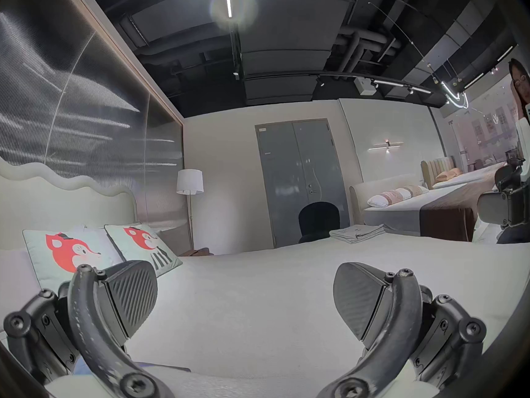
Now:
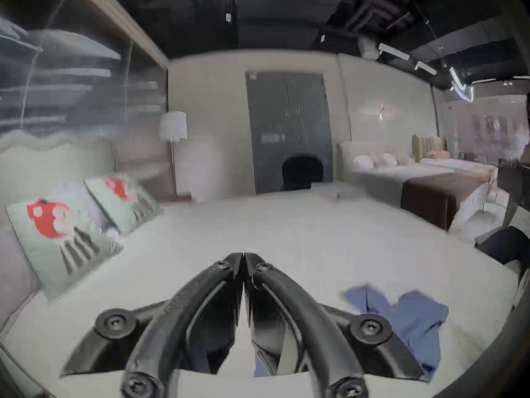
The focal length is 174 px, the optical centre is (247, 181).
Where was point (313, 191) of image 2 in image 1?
[333, 236]
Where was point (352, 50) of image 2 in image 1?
[351, 91]
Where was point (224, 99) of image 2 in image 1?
[237, 155]
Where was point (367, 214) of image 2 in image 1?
[388, 246]
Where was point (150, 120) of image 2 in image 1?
[167, 177]
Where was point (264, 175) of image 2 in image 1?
[281, 228]
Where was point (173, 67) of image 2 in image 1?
[188, 125]
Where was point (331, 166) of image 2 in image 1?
[347, 212]
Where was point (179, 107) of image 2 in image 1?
[195, 163]
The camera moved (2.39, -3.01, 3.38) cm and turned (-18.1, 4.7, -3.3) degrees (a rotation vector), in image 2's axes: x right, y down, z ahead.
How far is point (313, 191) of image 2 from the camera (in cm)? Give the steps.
Same point in image 1: (333, 236)
Lens distortion: too large to triangulate
Depth by eye ≈ 130.9 cm
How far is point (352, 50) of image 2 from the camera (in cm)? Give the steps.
Same point in image 1: (351, 91)
Lens distortion: too large to triangulate
Depth by eye ≈ 257.4 cm
